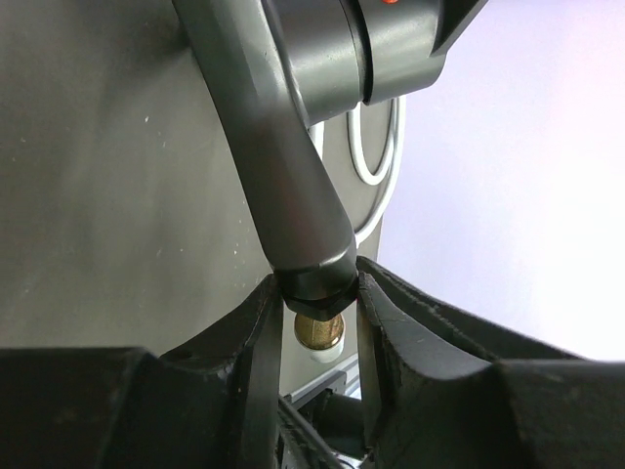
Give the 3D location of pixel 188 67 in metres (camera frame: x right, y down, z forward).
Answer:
(-0.070, -0.091, 0.207)

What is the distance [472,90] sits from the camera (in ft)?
2.39

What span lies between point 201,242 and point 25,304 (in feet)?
0.33

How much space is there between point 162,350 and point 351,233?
0.482 ft

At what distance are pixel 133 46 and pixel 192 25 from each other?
89mm

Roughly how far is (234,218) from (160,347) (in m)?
0.10

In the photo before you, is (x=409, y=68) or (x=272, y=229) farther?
(x=409, y=68)

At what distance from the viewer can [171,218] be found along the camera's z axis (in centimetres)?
20.9

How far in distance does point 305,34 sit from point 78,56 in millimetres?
95

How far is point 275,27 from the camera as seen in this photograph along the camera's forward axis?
0.11 m

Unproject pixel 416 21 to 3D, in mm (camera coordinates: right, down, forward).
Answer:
(35, -75, 133)

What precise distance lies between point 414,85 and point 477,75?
683 millimetres

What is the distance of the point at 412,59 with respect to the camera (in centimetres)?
13.8

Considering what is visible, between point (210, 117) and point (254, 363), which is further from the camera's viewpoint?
point (210, 117)

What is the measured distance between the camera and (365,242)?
0.62 meters

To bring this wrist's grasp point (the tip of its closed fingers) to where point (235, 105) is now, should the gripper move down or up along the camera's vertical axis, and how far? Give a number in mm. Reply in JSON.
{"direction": "up", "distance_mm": 58}

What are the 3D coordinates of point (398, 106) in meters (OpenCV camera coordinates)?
(0.136, -0.216, 0.637)

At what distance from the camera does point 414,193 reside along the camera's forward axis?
29.20 inches

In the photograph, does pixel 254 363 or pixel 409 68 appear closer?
pixel 254 363

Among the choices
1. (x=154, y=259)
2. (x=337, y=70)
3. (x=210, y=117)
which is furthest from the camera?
(x=210, y=117)

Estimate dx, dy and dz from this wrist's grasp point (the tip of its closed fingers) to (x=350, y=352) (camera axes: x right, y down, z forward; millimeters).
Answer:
(49, 159, 432)

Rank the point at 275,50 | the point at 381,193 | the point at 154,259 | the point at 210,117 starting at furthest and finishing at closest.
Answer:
the point at 381,193 → the point at 210,117 → the point at 154,259 → the point at 275,50

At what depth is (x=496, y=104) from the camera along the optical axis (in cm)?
70.8

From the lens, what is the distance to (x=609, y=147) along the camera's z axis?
633mm

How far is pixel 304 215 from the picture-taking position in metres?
0.12

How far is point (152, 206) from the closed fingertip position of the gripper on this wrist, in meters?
0.10

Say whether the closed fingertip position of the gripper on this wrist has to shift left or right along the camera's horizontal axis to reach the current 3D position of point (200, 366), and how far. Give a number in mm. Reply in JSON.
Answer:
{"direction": "left", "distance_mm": 22}
